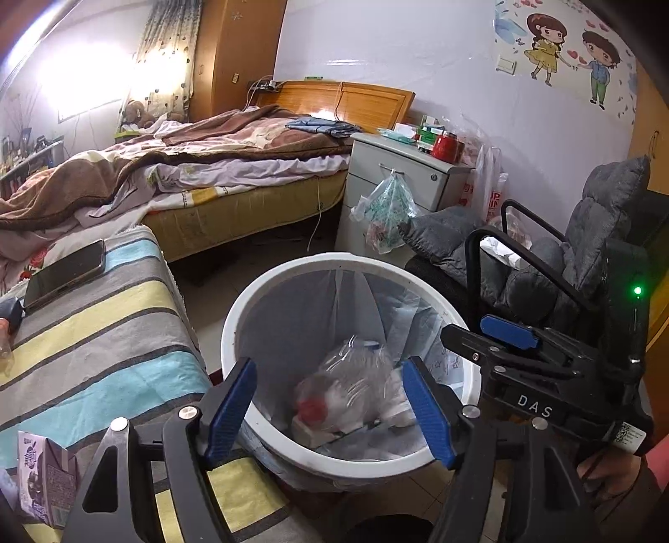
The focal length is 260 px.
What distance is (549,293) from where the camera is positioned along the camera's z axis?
1.106 feet

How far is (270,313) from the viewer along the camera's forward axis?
26.3 cm

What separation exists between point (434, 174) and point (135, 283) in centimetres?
79.1

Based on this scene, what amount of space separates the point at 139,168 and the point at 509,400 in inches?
35.75

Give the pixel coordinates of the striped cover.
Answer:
(105, 326)

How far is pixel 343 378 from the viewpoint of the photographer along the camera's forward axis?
30.8 cm

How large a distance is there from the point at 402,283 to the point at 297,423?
21.0 centimetres

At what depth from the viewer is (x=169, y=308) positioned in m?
0.220

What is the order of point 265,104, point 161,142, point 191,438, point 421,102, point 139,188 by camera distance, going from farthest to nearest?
1. point 265,104
2. point 161,142
3. point 421,102
4. point 139,188
5. point 191,438

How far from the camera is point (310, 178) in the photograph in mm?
871

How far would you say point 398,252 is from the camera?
867mm

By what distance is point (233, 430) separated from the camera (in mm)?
81

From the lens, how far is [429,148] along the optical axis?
0.743m

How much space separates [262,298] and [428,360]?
20.6 cm

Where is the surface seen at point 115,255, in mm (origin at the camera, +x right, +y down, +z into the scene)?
(-291, -51, 252)

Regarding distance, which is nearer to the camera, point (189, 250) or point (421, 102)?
point (189, 250)

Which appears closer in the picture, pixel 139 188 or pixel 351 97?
pixel 139 188

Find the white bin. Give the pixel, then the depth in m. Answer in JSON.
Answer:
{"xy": [234, 318], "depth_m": 0.214}

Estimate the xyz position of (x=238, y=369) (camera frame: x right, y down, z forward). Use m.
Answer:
(-0.041, 0.033, 0.105)
